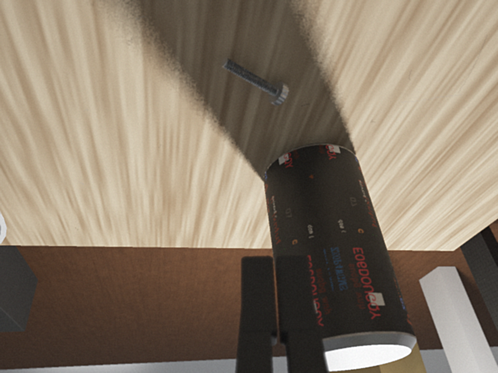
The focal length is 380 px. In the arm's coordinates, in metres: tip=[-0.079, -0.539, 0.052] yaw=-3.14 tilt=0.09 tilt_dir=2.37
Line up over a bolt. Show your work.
Bolt: at (274, 90)
Where the gripper would land: (250, 79)
Offset right in the image: about 0.012 m
Offset up in the image: about -0.008 m
Image right, in the arm's axes = (cos(yaw), sin(yaw)) = (cos(-3.14), sin(-3.14)) = (-1.000, -0.002)
Image up, in the arm's axes = (-sin(yaw), cos(yaw)) = (0.002, -1.000)
Move = offset right * image right + offset up * image up = 0.012 * (-1.000, -0.002) + (-0.008) * (0.002, -1.000) = (-0.012, 0.008) m
Target = tip + move = (-0.079, -0.539) + (-0.012, 0.008) = (-0.091, -0.531) m
Distance to move = sqrt((-0.012)^2 + 0.008^2) = 0.014 m
Lined up to begin with (within 0.02 m)? 0.014 < 0.02, so yes
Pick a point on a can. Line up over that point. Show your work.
Can: at (339, 253)
Where the gripper would land: (250, 79)
Offset right in the image: about 0.038 m
Offset up in the image: about -0.056 m
Image right, in the arm's axes = (cos(yaw), sin(yaw)) = (cos(-3.14), sin(-3.14)) = (-1.000, -0.002)
Image up, in the arm's axes = (-sin(yaw), cos(yaw)) = (0.002, -1.000)
Move = offset right * image right + offset up * image up = 0.038 * (-1.000, -0.002) + (-0.056) * (0.002, -1.000) = (-0.038, 0.056) m
Target = tip + move = (-0.079, -0.539) + (-0.038, 0.056) = (-0.117, -0.483) m
Distance to move = sqrt((-0.038)^2 + 0.056^2) = 0.068 m
Lined up to begin with (within 0.02 m)? 0.068 >= 0.02, so no
